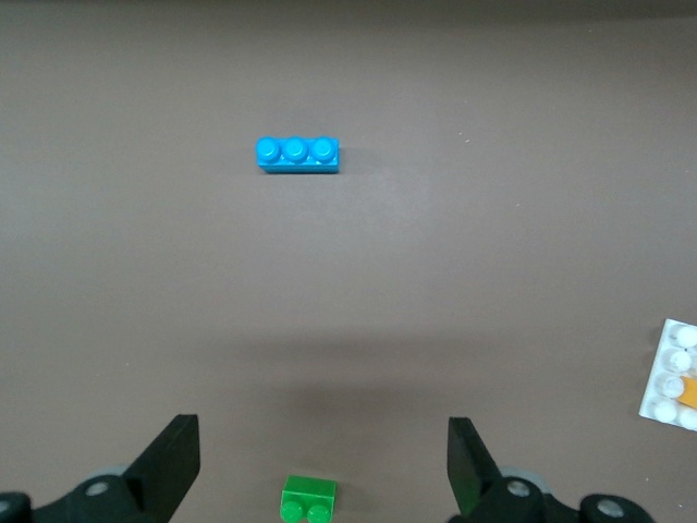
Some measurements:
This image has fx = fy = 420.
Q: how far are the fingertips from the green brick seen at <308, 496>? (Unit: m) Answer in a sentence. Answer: The separation between the fingertips and the green brick seen at <308, 496> measures 0.401m.
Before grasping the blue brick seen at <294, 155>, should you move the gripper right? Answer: no
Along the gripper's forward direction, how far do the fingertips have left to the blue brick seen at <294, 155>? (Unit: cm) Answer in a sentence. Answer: The forward offset of the blue brick seen at <294, 155> from the gripper's fingertips along the approach axis is 33.3cm.
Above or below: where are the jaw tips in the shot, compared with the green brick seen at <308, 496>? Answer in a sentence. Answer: In the shot, the jaw tips are above the green brick seen at <308, 496>.
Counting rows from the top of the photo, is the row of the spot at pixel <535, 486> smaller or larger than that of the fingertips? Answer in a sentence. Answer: The row number is larger for the spot at pixel <535, 486>.
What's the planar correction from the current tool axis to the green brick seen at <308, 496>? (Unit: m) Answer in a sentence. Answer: To line the gripper up with the green brick seen at <308, 496> in its own frame, it should move 0.042m to the left and 0.242m down.
